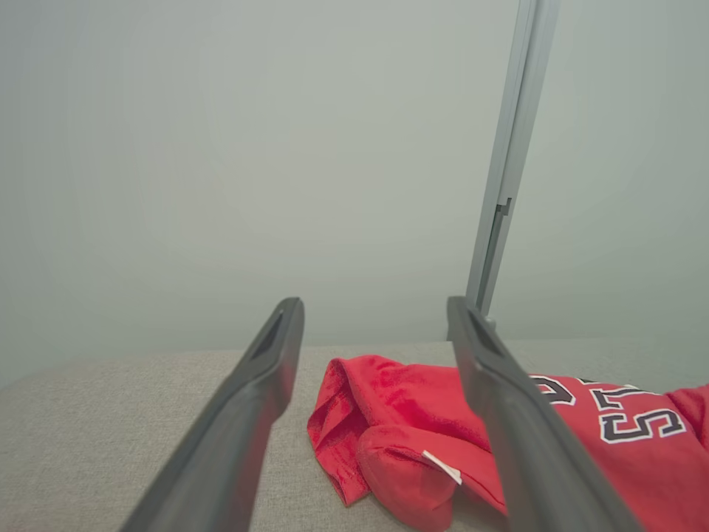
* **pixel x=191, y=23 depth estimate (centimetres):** 51
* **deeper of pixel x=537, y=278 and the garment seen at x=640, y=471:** pixel x=537, y=278
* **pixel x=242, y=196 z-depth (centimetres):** 62
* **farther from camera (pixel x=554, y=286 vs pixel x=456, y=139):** pixel x=554, y=286
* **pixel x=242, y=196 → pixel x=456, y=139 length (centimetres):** 37
